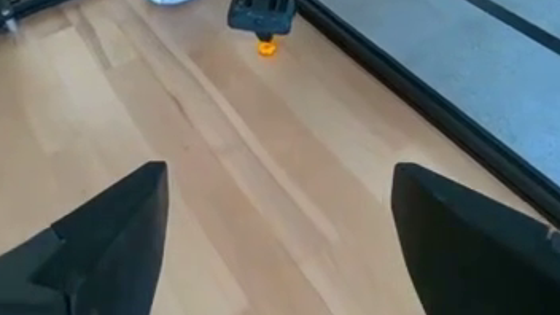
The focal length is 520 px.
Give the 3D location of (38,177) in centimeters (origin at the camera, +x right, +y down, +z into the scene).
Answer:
(-23.3, 2.0, 47.9)

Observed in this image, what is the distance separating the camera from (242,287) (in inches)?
16.42

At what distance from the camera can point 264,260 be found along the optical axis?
43.2cm

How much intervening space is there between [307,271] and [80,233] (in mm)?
366

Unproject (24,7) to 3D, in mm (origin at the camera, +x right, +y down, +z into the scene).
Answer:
(-334, -195, 624)

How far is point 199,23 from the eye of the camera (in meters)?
0.62

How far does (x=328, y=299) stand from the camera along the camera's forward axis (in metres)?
0.41

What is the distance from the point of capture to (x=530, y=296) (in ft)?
0.23

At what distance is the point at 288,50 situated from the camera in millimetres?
588

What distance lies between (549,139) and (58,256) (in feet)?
5.67

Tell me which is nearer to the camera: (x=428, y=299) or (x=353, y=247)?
(x=428, y=299)

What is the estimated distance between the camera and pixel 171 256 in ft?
1.42

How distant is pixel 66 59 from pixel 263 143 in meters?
0.27

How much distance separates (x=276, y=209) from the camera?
461 millimetres

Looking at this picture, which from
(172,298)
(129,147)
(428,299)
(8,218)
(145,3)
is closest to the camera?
(428,299)

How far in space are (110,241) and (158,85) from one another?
0.50 metres

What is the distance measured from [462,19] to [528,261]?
203.9 centimetres

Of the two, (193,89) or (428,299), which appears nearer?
(428,299)

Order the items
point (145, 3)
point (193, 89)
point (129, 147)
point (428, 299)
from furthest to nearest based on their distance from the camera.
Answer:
point (145, 3) > point (193, 89) > point (129, 147) > point (428, 299)

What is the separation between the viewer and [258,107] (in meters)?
0.54

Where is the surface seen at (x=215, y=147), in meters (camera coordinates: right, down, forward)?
(-0.064, -0.011, 0.502)

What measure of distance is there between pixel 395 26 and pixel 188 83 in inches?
59.58

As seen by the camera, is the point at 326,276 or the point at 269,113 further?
the point at 269,113
